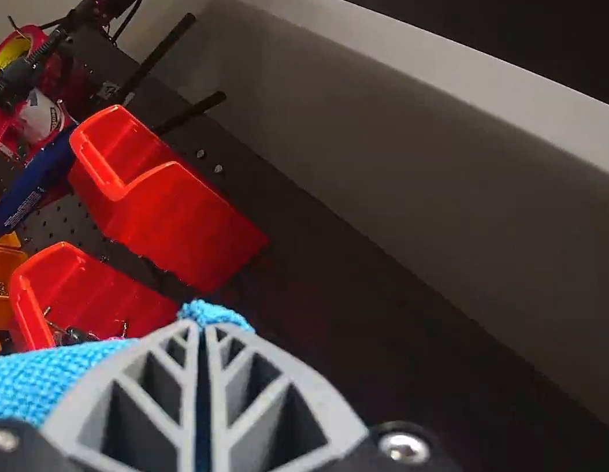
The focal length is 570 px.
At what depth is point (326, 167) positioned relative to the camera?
0.646 m

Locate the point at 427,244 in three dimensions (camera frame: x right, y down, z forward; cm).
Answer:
(11.8, 0.9, 55.8)

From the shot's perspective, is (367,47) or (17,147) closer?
(17,147)

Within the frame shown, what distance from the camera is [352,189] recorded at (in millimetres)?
620

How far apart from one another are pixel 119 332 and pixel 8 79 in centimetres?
31.5

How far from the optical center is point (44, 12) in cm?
123.6

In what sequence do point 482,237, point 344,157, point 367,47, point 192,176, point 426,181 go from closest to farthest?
point 192,176 < point 482,237 < point 426,181 < point 344,157 < point 367,47

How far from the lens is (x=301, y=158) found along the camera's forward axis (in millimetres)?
666

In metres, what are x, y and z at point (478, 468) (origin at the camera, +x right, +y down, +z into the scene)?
(0.108, 0.143, 0.359)

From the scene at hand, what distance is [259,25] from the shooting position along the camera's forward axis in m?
0.809

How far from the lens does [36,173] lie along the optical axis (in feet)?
1.616

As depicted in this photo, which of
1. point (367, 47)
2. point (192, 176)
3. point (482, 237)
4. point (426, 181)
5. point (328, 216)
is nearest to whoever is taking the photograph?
point (192, 176)

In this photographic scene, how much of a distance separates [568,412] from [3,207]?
0.480 metres

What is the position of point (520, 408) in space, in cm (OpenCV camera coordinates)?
(13.5, 10.8, 36.7)

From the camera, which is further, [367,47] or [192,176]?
[367,47]

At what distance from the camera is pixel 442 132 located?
607mm

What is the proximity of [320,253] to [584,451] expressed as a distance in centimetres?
22.8

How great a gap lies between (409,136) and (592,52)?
10.26 inches

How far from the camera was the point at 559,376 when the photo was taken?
0.463 meters

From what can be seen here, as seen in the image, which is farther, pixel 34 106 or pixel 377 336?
pixel 34 106

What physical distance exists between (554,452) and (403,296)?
0.140 m

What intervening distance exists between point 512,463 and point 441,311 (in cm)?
10.7

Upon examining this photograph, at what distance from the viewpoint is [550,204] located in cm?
52.8
